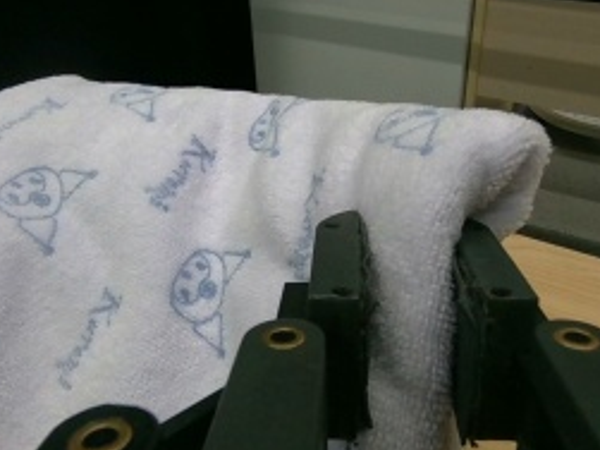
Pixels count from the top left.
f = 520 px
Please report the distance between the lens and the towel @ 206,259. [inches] 4.9 in
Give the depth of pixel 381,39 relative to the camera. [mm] 1396 mm
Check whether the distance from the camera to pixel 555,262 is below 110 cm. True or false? true
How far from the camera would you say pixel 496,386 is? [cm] 7.6 cm
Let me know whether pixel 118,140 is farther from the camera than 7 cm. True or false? true
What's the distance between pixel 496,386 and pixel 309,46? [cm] 153.9 cm
